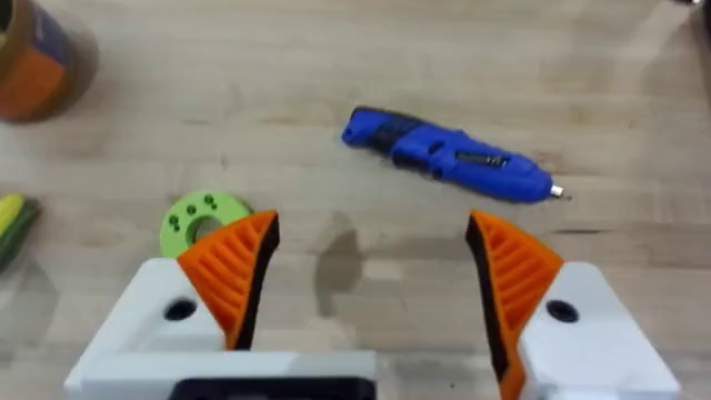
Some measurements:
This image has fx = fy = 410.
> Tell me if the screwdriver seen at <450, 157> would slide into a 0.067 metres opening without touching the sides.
yes
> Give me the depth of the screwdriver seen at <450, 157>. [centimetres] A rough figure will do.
It's about 38 centimetres away.
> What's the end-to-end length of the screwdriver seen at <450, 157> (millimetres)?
Looks like 230 millimetres.
